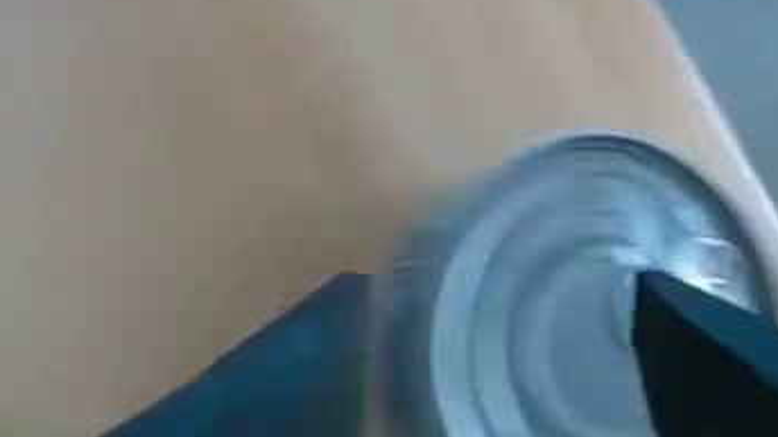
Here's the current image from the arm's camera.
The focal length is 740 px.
- How far is it, along the gripper's heading, from the fingertips to the silver-lidded tin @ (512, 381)? No need to be exact.
- 15 millimeters
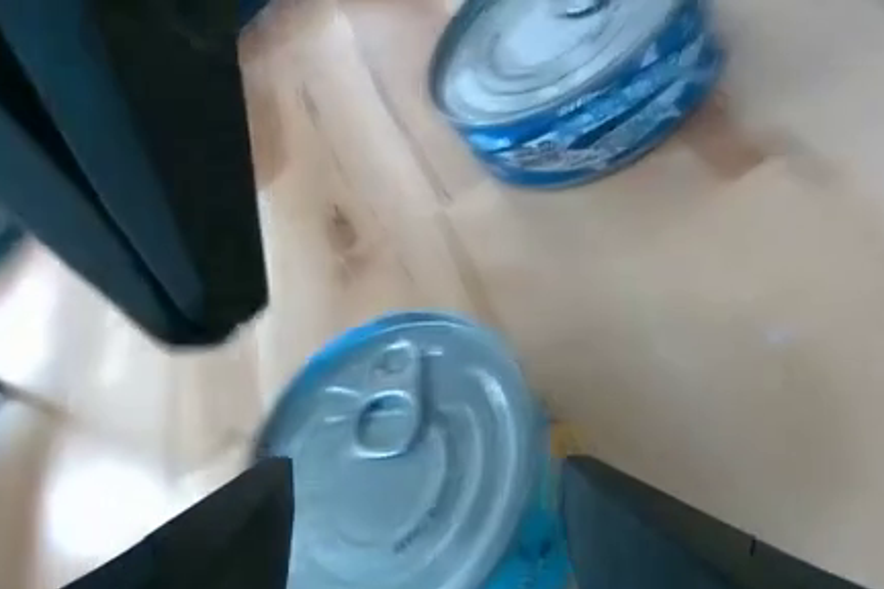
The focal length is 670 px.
- How far is it, along the gripper's heading, from the fingertips to the blue-labelled tuna tin @ (408, 426)? No need to be exact.
- 13 millimeters
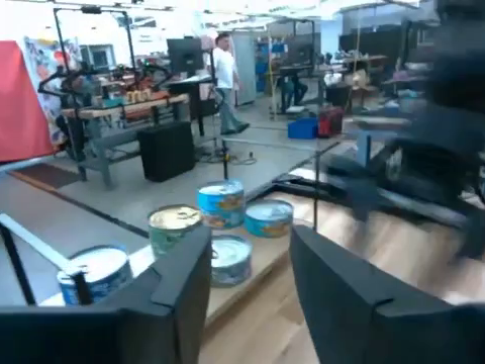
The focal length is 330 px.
- How far is it, along the gripper's heading, from the fingertips to the silver-lidded tin @ (175, 218)? No need to be exact.
- 356 millimeters
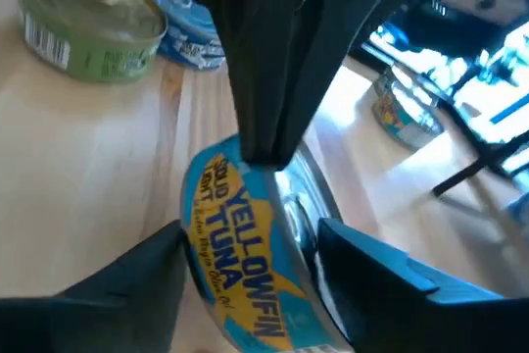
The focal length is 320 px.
- How far is it, along the gripper's heading, from the fingertips to the blue-labelled tin @ (192, 48)? No need to be exact.
- 163 millimeters
